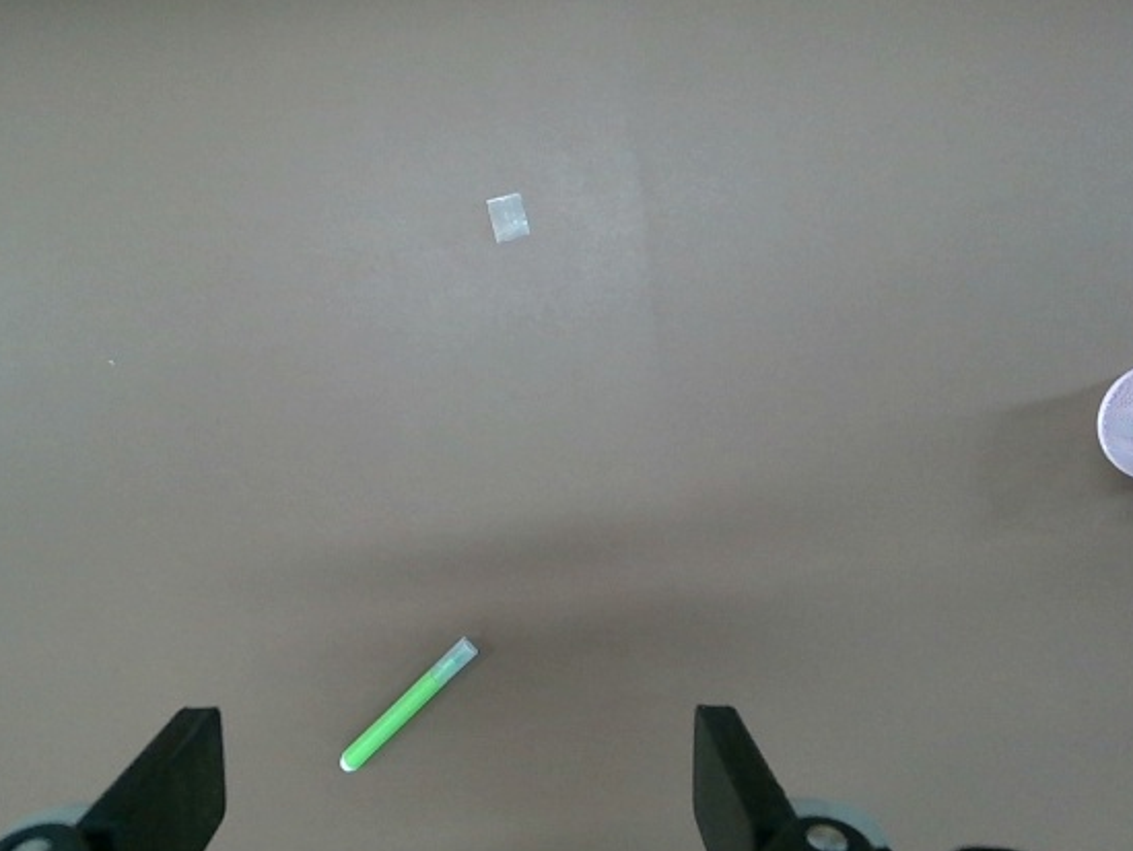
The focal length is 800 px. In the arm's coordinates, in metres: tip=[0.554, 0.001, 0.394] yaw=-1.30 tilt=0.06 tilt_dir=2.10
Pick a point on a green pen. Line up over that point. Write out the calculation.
Green pen: pixel (460, 654)
Where the gripper would land: (532, 450)
Offset right in the picture ≈ -0.054 m
Offset up in the picture ≈ -0.145 m
Picture right, in the arm's axes = (cos(yaw), sin(yaw)) = (cos(-1.30), sin(-1.30)) = (0.267, -0.964)
Picture up, in the arm's axes = (-sin(yaw), cos(yaw)) = (0.964, 0.267)
Move = offset right * picture right + offset up * picture up = -0.054 * (0.267, -0.964) + (-0.145) * (0.964, 0.267) = (-0.154, 0.013) m
New position = tip + move = (0.554, 0.001) + (-0.154, 0.013) = (0.400, 0.014) m
Length of the move = sqrt((-0.154)^2 + 0.013^2) = 0.155 m
Already lined up (within 0.02 m)? 0.155 >= 0.02, so no
